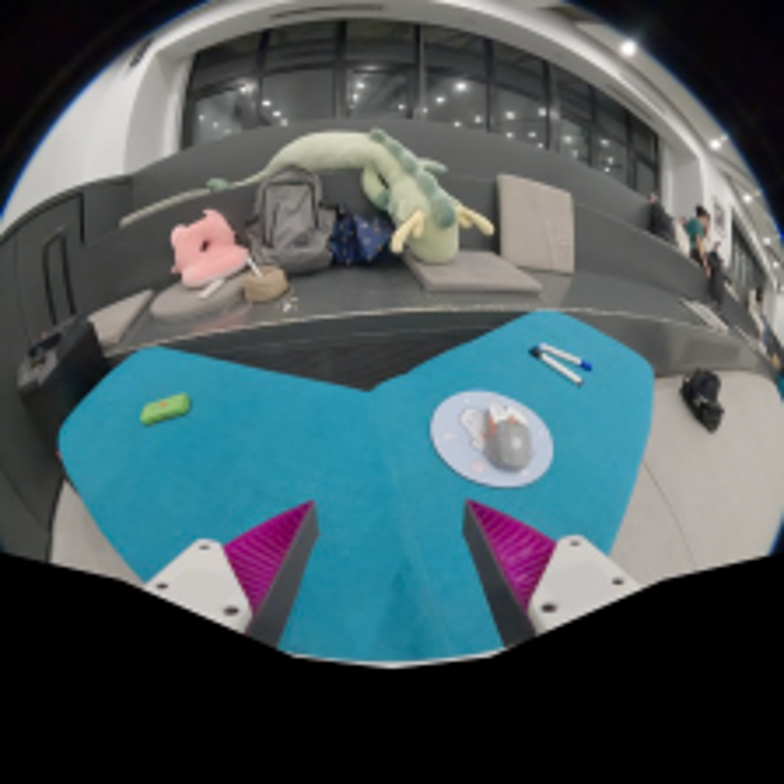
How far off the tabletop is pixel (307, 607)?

approximately 0.0 cm

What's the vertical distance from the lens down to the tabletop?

approximately 33.8 cm

